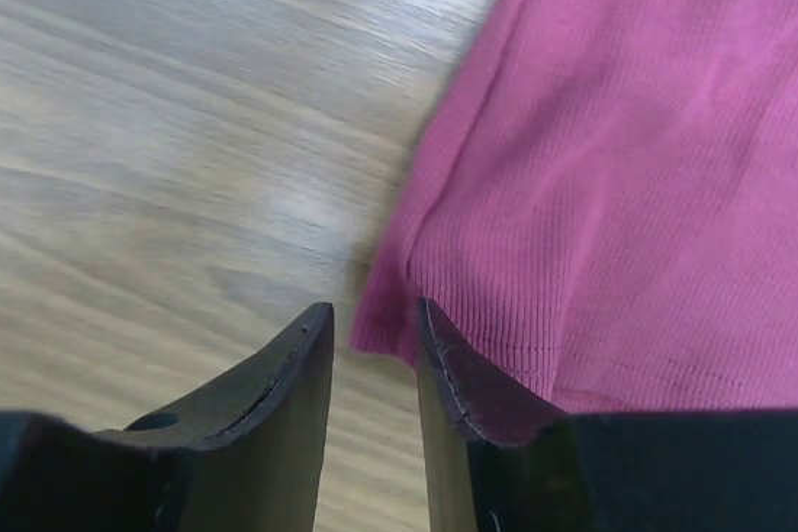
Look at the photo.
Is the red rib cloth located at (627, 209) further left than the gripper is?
No.
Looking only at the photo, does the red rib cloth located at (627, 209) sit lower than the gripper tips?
No.
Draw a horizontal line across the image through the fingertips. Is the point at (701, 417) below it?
Yes.
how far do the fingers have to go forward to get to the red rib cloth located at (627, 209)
That'd be 0.023 meters.
